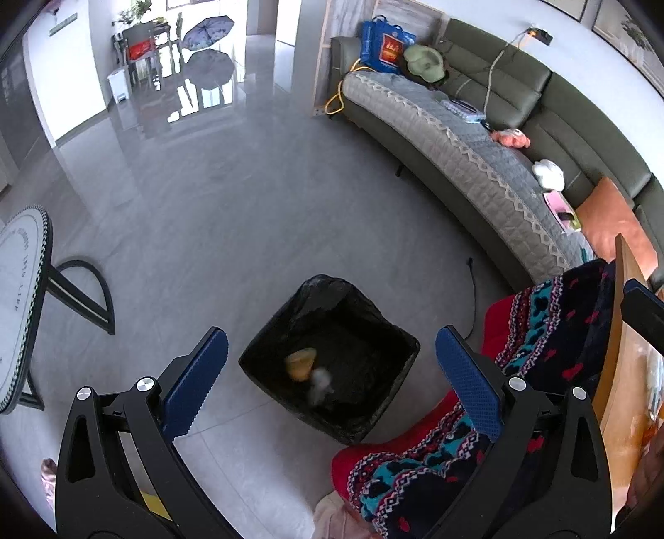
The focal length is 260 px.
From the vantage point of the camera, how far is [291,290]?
34.45 inches

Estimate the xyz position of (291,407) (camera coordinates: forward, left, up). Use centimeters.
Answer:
(50.2, 9.6, -31.5)

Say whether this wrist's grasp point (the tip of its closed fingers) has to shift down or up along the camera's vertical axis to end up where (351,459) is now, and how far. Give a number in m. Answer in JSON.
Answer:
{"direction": "down", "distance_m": 0.423}

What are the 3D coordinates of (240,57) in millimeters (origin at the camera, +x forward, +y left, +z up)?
(2313, 1194, 2666)

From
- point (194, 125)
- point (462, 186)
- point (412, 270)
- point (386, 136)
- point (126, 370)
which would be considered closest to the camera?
point (126, 370)

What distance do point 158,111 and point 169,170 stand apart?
103.9cm

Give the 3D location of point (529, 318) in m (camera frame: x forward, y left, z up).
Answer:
(0.572, -0.563, -0.151)

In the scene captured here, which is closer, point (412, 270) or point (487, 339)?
point (487, 339)

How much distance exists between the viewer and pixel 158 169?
3.613ft

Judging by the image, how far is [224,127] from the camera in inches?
53.73

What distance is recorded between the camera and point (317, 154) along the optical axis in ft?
4.199

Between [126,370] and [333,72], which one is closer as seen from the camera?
[126,370]

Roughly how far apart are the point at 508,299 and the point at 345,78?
1.285m

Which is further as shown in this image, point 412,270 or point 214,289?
point 412,270

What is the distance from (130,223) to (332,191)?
977mm

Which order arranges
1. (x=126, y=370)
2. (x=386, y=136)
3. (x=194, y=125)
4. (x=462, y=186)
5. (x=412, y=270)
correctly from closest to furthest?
(x=126, y=370) < (x=462, y=186) < (x=412, y=270) < (x=386, y=136) < (x=194, y=125)

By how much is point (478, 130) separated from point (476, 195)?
38.6 cm

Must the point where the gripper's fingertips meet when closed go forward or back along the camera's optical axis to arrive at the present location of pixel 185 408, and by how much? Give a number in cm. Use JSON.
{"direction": "back", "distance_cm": 6.3}

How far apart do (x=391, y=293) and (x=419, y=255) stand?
0.773ft

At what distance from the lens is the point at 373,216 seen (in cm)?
110.5

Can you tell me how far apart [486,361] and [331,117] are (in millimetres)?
1758

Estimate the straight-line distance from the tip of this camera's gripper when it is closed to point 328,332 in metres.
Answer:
0.654

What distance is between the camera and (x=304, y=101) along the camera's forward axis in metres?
1.439

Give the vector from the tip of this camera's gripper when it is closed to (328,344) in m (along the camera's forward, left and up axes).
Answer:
(0.618, 0.018, -0.201)

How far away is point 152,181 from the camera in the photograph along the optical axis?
1.052m

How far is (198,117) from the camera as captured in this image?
142.9cm

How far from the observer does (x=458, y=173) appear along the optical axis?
848 mm
